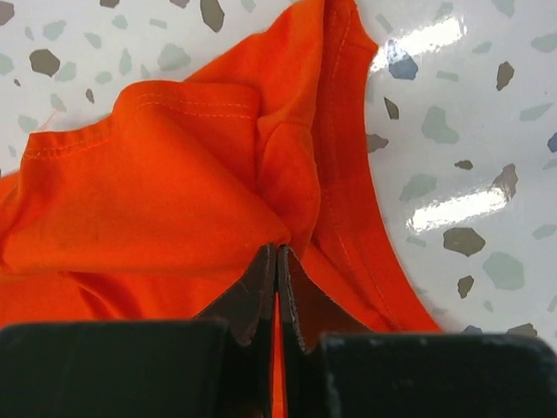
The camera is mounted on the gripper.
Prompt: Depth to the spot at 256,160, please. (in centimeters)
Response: 20.3 cm

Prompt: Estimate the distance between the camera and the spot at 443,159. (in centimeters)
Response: 20.3 cm

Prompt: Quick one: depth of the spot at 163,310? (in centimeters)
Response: 25.3 cm

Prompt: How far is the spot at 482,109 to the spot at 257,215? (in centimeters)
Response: 12.3 cm

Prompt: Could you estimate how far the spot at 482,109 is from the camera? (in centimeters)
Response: 19.3 cm

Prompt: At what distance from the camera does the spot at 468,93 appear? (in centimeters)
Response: 19.3 cm

